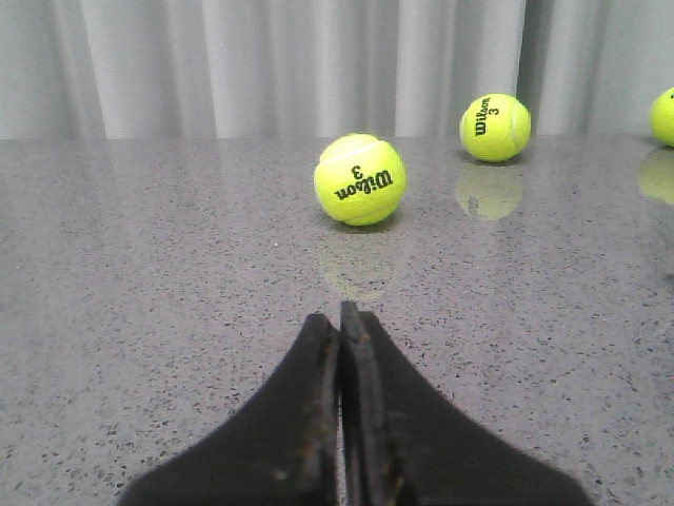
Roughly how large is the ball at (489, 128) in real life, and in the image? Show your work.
True span ≈ 6.6 cm
Edges: (459, 128), (530, 128)
Span in pixels = 530 - 459 = 71 px
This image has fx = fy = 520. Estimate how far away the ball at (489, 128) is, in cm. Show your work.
Depth = focal length * true span / span in pixels = 520 * 6.6 / 71 = 48.3 cm
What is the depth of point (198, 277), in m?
0.319
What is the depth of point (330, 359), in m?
0.090
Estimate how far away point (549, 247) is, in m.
0.348
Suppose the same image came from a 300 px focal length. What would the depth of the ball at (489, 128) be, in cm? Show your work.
Depth = focal length * true span / span in pixels = 300 * 6.6 / 71 = 27.9 cm
